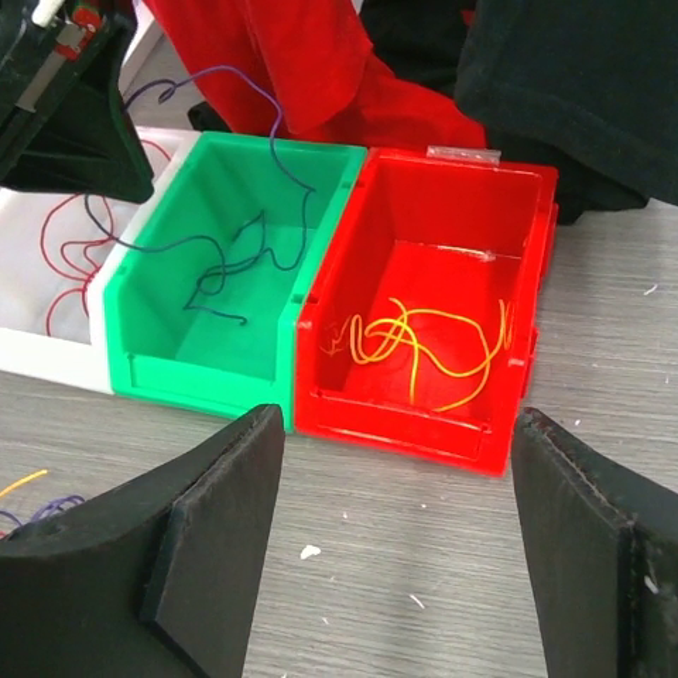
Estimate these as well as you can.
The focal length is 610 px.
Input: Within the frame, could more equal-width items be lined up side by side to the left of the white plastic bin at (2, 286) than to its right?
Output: no
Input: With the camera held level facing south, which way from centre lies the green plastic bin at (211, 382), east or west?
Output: east
